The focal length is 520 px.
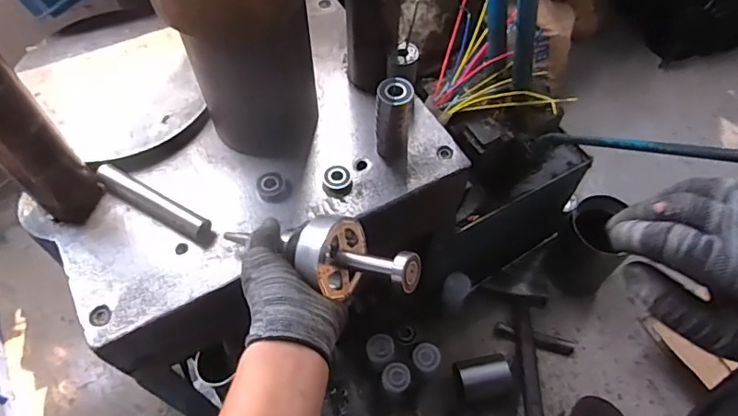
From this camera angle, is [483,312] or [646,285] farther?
[483,312]

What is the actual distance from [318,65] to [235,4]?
27.5 centimetres

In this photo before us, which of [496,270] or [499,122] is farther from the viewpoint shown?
[496,270]

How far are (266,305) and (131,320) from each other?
19.3 cm

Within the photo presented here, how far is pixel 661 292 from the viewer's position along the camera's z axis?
0.322 m

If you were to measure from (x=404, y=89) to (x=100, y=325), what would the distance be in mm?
395

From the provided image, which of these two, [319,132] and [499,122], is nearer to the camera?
[319,132]

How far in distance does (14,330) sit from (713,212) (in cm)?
109.5

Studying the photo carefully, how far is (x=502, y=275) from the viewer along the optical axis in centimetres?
102.5

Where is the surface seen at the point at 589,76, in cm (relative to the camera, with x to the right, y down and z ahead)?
(56.3, -33.5, 133.3)

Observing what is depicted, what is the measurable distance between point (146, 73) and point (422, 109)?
1.186 feet

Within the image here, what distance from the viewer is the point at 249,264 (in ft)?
1.470

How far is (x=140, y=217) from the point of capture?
591 mm

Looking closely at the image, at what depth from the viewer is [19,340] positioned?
3.136 feet

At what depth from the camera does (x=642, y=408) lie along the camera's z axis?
2.954 feet

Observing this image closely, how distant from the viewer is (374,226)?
0.753m

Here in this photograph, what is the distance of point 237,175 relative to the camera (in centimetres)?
61.9

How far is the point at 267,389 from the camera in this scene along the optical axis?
388 mm

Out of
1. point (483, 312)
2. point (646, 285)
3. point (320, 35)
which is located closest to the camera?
point (646, 285)

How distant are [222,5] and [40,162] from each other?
253mm

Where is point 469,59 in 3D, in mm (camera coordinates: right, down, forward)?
(149, -220, 771)

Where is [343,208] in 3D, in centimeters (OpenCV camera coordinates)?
(-2.9, 0.1, 59.9)

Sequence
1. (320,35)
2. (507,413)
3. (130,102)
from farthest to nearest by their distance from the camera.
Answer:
(507,413) > (320,35) > (130,102)
